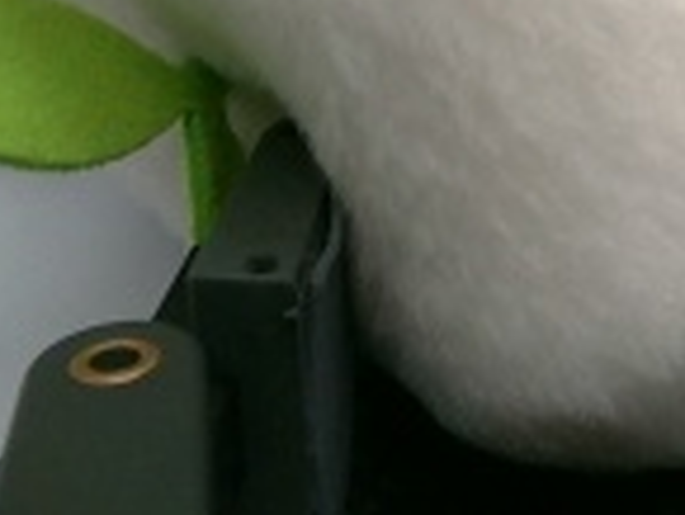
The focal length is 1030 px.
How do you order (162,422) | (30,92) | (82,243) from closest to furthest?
(162,422)
(30,92)
(82,243)

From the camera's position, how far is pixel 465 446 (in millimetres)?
90

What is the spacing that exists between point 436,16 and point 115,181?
100 millimetres

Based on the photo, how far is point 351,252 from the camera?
0.087 metres

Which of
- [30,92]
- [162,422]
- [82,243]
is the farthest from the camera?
[82,243]

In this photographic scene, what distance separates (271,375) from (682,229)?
3.2 centimetres

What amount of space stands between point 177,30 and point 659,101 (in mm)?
44

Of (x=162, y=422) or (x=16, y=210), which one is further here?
(x=16, y=210)

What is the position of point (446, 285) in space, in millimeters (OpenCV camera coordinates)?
(9, 2, 82)

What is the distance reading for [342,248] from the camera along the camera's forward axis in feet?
0.278

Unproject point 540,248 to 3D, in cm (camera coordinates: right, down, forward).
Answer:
(1.5, -0.1, 7.7)

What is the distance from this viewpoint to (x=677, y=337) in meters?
0.078

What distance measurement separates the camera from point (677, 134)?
71 millimetres

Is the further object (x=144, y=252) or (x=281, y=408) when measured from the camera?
(x=144, y=252)

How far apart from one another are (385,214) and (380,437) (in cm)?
2.1

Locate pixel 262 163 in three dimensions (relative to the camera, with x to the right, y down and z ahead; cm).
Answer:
(-0.7, -0.8, 8.9)

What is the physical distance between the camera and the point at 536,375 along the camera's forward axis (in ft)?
0.268

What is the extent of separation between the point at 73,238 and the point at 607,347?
99 millimetres

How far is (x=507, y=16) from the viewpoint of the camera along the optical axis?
7.0cm

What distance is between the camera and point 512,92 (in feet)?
0.236

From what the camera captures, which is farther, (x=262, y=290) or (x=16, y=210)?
(x=16, y=210)

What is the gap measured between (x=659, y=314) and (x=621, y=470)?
1.6 centimetres

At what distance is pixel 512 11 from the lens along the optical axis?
0.227 ft
